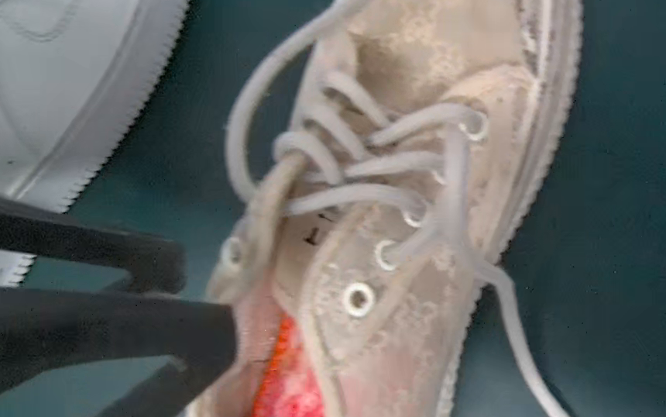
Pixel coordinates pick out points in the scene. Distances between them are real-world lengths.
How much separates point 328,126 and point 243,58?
0.12 meters

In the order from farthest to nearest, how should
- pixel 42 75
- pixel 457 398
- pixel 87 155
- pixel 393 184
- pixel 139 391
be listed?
pixel 87 155 > pixel 42 75 > pixel 457 398 > pixel 393 184 > pixel 139 391

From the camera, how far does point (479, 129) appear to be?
16.6 cm

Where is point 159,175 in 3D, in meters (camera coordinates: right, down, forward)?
(-0.088, -0.015, 0.275)

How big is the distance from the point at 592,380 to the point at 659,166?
0.08 metres

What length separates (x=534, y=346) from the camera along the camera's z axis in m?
0.20

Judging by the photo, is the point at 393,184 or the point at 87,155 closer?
the point at 393,184

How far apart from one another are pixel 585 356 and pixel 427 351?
0.08 m

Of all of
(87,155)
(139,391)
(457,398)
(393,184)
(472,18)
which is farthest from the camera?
(87,155)

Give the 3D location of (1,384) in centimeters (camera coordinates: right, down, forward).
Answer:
(-5.9, 3.0, 9.5)

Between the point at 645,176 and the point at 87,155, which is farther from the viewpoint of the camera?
the point at 87,155

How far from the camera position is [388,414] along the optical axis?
0.480 feet

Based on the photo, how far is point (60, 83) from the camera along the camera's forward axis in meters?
0.25

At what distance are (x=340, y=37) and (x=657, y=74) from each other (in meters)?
0.12

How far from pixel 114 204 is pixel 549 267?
0.713ft

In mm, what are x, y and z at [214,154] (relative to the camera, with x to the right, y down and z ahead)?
(-58, -24, 265)

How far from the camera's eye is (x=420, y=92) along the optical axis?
186 mm

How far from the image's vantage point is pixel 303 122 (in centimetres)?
17.2

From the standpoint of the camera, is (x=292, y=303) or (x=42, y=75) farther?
(x=42, y=75)

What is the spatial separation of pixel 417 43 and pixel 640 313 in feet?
0.40

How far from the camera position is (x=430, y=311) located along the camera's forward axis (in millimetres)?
152

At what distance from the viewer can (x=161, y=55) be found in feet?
0.90

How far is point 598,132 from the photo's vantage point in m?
0.20
